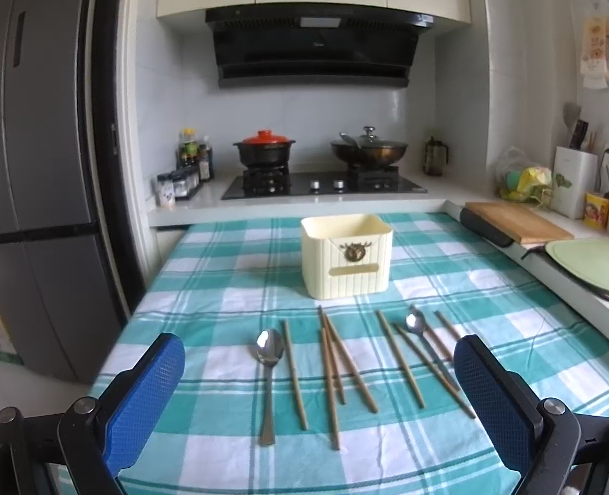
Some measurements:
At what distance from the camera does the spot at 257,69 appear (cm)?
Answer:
It's about 126.5 centimeters away.
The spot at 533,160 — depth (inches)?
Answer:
Roughly 39.7 inches from the viewpoint.
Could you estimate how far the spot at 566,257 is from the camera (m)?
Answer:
0.551 meters from the camera.
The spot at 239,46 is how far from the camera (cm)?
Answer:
115.0 centimeters or so.
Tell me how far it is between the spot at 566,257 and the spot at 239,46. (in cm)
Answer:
Close to 136.8 centimeters.
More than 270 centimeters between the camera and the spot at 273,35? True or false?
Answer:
false
